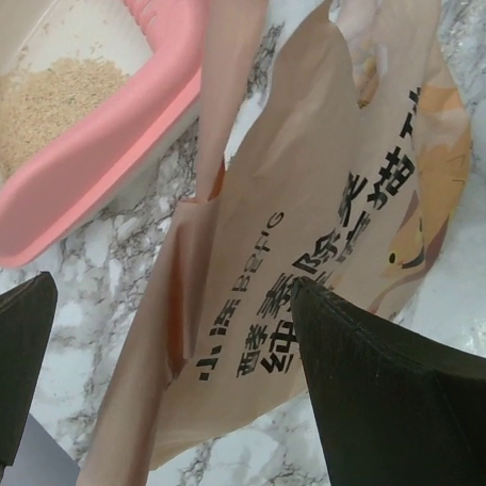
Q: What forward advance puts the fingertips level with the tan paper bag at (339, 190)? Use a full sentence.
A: Along where the gripper points, the separation between its tips and the tan paper bag at (339, 190) is 4 cm.
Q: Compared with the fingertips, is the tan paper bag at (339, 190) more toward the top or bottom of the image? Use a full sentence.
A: The tan paper bag at (339, 190) is nearer the top of the image than the fingertips.
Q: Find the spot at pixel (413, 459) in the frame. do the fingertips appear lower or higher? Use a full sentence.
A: In the frame, the fingertips appear higher than the spot at pixel (413, 459).
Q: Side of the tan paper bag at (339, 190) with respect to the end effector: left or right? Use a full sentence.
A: To reach the tan paper bag at (339, 190), the hand has to go right.
